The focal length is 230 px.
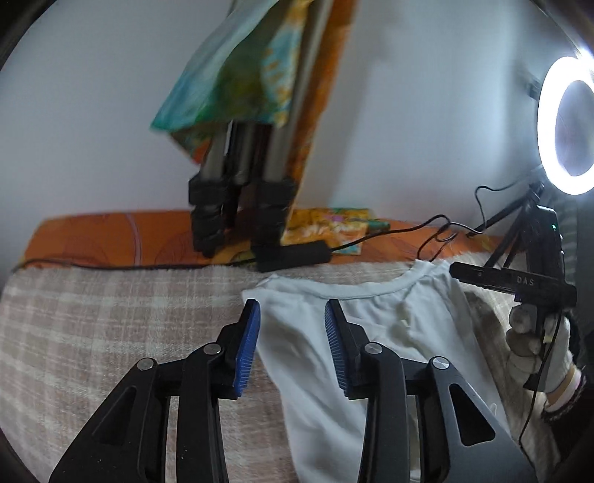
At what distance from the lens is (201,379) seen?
5.7 centimetres

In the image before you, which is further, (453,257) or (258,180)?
(453,257)

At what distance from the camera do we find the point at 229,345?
0.08 meters

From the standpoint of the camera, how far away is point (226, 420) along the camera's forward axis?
10.5 cm

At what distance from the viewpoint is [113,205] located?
7.68 inches

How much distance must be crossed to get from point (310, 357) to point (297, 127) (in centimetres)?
15.6

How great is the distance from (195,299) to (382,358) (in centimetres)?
13.9

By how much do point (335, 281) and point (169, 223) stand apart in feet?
0.57

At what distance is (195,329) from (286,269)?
0.09 meters

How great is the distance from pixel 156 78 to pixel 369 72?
0.612ft

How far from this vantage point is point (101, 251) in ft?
0.53

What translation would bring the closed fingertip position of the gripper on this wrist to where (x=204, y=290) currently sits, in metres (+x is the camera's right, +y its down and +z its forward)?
(-0.068, 0.000, 0.035)

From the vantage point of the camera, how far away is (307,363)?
0.14m

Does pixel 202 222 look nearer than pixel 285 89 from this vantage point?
No

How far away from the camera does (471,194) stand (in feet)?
1.02

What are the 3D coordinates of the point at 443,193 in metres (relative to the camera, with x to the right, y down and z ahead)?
(0.238, -0.084, 0.296)

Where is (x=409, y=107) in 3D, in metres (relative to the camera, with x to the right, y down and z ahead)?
(0.126, -0.149, 0.188)

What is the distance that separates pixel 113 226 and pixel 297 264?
0.20 metres

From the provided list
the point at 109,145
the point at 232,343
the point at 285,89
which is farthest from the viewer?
the point at 109,145

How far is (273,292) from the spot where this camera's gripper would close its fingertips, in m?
0.04

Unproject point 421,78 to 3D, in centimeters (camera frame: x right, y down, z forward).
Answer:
(13.5, -17.5, 16.1)

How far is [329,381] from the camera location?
0.442 feet

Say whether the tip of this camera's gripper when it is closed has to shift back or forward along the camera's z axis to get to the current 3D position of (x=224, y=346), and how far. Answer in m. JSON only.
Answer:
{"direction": "back", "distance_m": 0.054}

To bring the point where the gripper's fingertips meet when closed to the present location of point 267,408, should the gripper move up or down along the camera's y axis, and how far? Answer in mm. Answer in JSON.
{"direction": "down", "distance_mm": 68}

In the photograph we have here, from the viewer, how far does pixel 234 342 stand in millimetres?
80

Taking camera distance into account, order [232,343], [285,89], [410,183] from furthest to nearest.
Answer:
[410,183]
[285,89]
[232,343]
